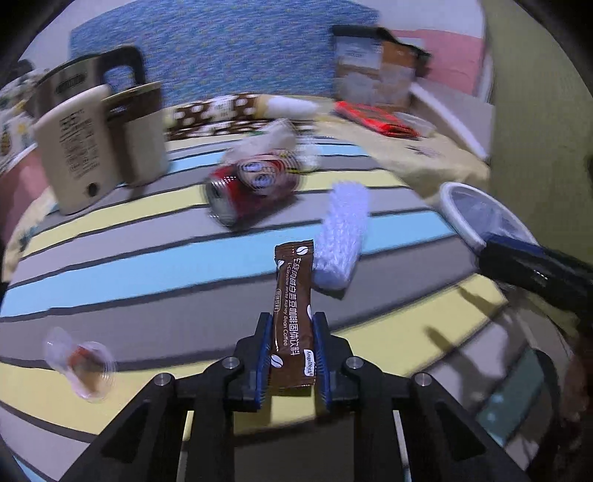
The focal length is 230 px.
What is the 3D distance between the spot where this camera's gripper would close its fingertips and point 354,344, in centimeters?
4.2

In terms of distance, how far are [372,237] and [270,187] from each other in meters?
0.105

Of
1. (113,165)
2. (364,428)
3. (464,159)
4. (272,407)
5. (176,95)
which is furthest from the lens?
(176,95)

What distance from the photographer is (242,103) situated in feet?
1.849

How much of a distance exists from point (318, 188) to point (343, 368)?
0.220 metres

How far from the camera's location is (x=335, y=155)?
0.336 meters

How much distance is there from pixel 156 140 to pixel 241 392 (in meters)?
0.286

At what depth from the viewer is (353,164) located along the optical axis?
0.321 m

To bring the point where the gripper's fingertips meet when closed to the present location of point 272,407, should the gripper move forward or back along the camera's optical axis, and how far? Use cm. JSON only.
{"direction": "back", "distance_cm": 2.6}

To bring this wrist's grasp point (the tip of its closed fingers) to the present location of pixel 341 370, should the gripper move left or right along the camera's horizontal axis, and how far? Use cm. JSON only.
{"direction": "right", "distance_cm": 1.8}

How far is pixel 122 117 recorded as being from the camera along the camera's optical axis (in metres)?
0.154

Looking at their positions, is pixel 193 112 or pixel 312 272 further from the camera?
pixel 193 112

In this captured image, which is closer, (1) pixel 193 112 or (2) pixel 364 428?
(2) pixel 364 428

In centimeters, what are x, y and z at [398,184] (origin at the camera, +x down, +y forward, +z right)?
(-11.1, 29.4, 15.2)

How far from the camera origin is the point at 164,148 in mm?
235

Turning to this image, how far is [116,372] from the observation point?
10.0cm

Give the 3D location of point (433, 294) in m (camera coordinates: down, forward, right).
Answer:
(0.028, 0.165, 0.117)

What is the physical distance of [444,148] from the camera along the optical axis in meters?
0.817

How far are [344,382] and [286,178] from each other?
0.592 ft

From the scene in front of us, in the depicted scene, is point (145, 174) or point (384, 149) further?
point (384, 149)

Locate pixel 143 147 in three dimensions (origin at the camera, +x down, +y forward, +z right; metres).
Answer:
(-0.134, 0.204, -0.178)

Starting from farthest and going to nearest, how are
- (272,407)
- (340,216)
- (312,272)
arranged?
1. (340,216)
2. (312,272)
3. (272,407)

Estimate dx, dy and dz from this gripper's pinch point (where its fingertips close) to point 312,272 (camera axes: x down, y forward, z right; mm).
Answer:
(-27, 24, 13)

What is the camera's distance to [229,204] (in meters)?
0.184

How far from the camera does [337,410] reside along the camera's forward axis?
6.6 centimetres

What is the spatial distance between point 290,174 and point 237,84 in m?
1.257

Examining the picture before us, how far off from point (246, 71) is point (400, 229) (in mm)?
1331
